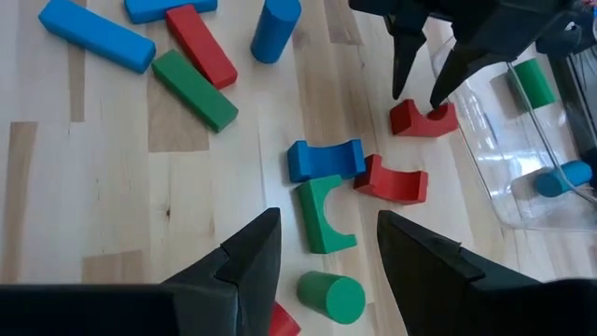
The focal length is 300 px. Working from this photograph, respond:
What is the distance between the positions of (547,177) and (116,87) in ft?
1.495

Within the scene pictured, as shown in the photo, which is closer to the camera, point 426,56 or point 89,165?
point 89,165

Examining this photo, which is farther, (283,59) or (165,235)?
(283,59)

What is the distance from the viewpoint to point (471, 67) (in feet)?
0.855

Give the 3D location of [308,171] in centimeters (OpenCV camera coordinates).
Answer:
(0.2, 0.2, 24.6)

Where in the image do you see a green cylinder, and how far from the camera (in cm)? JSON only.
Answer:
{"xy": [332, 298], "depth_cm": 19.6}

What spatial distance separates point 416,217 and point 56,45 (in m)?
0.346

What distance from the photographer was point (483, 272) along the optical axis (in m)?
0.061

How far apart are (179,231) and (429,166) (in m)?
0.254

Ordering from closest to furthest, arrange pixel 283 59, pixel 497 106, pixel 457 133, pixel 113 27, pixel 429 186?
pixel 113 27 < pixel 283 59 < pixel 429 186 < pixel 457 133 < pixel 497 106

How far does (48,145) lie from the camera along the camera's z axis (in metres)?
0.214

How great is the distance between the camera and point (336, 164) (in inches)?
10.75

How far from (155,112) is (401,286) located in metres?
0.233

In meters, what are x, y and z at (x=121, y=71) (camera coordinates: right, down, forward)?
(-0.150, -0.080, 0.243)

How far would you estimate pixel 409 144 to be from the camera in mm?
322

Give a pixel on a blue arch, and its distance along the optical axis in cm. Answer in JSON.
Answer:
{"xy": [325, 160], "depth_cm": 27.2}

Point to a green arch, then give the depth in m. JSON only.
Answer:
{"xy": [321, 218], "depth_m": 0.239}

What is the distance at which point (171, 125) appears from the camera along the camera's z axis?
0.246m

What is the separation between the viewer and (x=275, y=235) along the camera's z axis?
9.2cm

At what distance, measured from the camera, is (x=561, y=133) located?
1.358 ft
